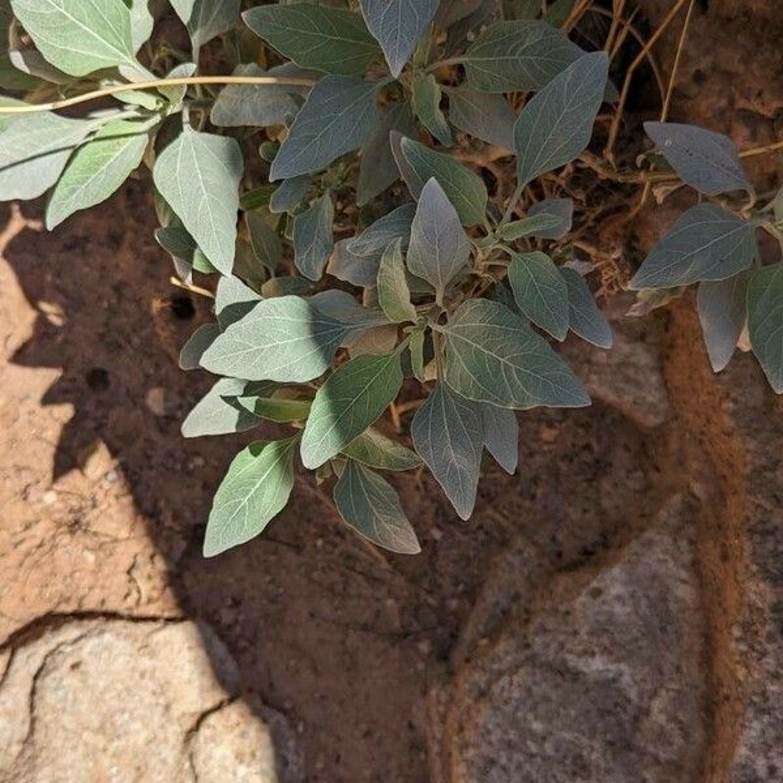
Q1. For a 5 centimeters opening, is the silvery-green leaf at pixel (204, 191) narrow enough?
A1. yes

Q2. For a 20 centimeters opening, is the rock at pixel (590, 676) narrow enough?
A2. yes

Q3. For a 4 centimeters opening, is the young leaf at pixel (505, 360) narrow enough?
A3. yes

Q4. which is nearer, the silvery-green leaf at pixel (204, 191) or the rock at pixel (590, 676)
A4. silvery-green leaf

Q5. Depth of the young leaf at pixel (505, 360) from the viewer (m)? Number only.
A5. 0.380

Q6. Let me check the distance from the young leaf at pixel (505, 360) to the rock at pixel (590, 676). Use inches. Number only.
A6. 6.3

